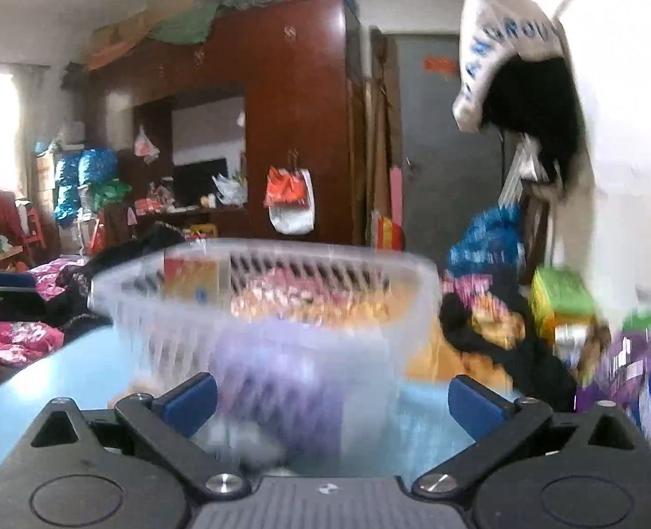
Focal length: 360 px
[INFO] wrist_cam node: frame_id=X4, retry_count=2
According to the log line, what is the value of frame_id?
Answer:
X4
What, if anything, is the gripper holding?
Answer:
The gripper is open and is not holding anything.
Estimate the camera's range to the surface at (254, 52). I need it in feet. Leave out the unit.
Answer:
7.6
How far away from the viewer does the spot at (557, 296) sit, in feet? Leave out the unit.
Answer:
3.1
Along the viewing direction, how far away is the brown wardrobe at (300, 126), in feet? Leave out the unit.
Answer:
7.8
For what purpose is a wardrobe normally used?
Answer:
Storing clothes and belongings.
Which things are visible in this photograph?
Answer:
The view includes a translucent plastic basket with packaged items, a light blue surface, a brown wardrobe, a grey door, several bags and a black gripper with blue pads.
